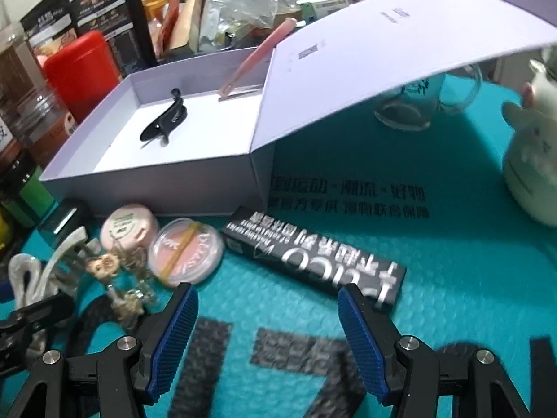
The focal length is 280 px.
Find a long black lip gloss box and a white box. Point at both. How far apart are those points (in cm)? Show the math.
Long black lip gloss box: at (319, 260), depth ≈ 15.3 cm
White box: at (377, 60), depth ≈ 13.8 cm
Offset in the image plane ≈ 12.4 cm
Depth offset = 15.3 − 13.8 = 1.5 cm
Total distance = √(offset in the image plane² + depth offset²) = √(12.4² + 1.5²) = 12.5 cm
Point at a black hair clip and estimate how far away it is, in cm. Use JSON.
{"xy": [173, 117], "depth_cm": 29.5}
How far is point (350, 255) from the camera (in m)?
0.151
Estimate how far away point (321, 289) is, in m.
0.158
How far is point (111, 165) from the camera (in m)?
0.283
